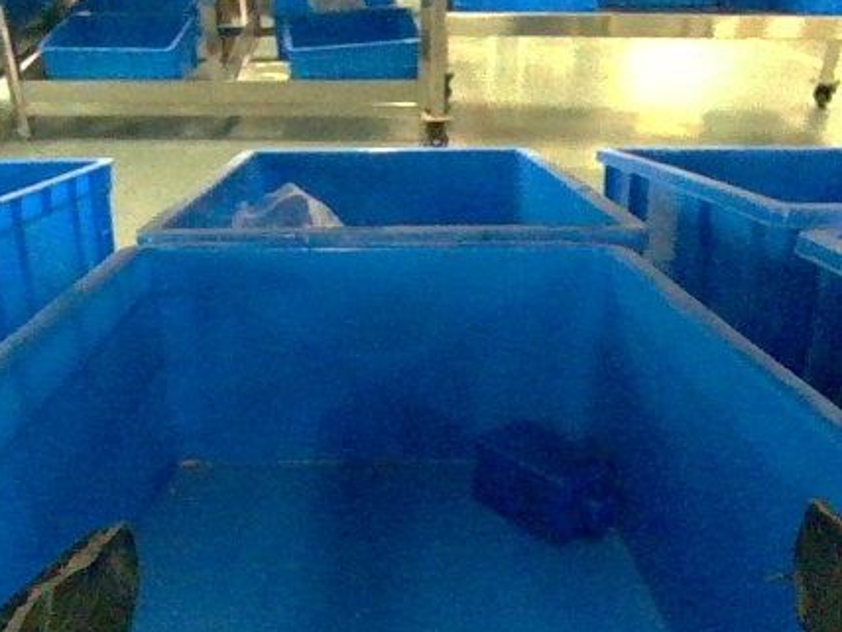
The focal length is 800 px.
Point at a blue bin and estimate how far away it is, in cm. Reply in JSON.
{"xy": [540, 201], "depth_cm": 82.3}
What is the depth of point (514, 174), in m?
0.940
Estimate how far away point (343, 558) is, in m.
0.465
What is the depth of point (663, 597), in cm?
40.8
